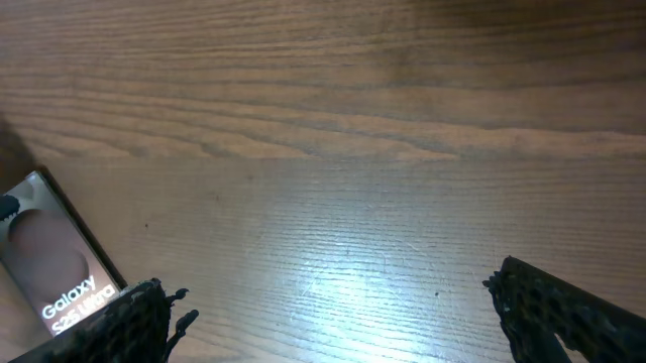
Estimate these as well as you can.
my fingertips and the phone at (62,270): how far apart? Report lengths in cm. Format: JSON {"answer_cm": 37.1}
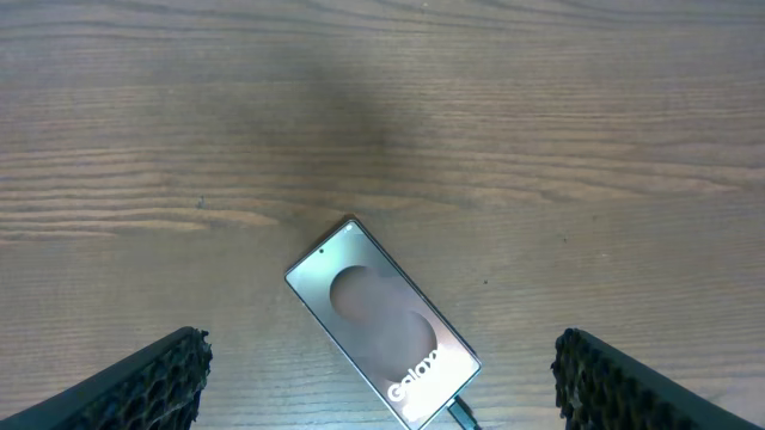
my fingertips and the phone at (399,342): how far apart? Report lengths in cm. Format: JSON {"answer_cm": 22.9}
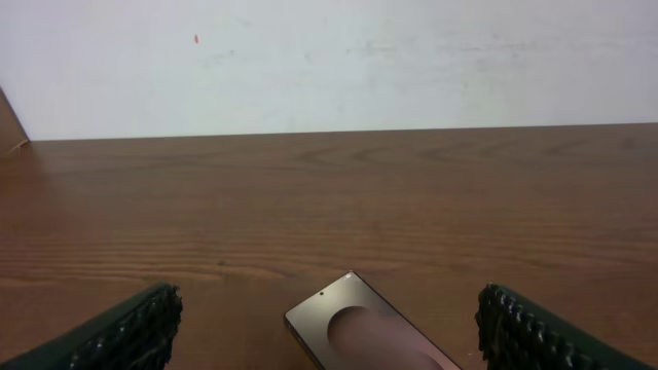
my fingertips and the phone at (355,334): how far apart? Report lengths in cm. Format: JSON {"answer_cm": 18.3}
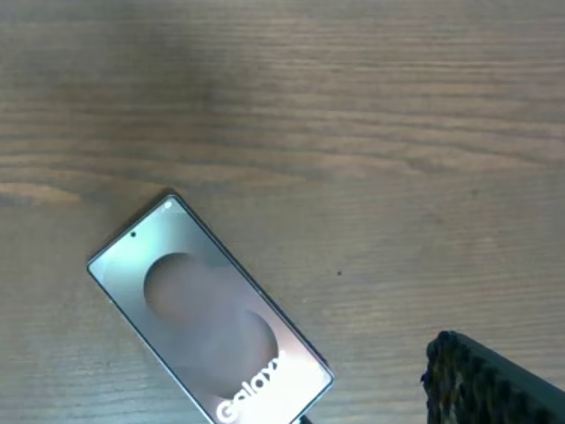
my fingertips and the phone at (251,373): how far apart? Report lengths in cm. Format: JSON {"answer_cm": 23.2}
